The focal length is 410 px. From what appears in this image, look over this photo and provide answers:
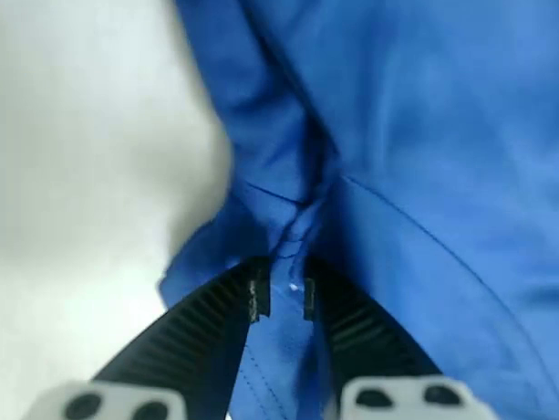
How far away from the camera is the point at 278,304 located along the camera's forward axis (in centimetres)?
12.9

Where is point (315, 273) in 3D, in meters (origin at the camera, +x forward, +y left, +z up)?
(0.118, -0.010, -0.018)

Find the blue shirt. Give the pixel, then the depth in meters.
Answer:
(429, 148), 0.116 meters

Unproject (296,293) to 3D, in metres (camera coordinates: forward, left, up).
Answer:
(0.127, -0.005, -0.026)

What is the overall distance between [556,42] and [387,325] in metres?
0.084

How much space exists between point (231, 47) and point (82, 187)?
0.055 m

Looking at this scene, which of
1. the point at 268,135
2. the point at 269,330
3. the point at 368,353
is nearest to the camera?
the point at 368,353

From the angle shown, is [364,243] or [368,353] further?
[364,243]

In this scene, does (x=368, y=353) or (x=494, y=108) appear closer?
(x=368, y=353)

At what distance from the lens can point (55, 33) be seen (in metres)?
0.100

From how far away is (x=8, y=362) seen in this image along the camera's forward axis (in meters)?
0.137

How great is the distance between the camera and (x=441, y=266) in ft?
0.421

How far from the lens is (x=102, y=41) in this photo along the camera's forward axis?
10.0cm

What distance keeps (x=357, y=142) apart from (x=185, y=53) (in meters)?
0.050

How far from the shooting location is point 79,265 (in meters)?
0.123

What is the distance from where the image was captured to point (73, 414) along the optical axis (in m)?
0.070

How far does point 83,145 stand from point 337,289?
0.077 metres

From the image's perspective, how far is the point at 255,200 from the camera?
0.115 metres
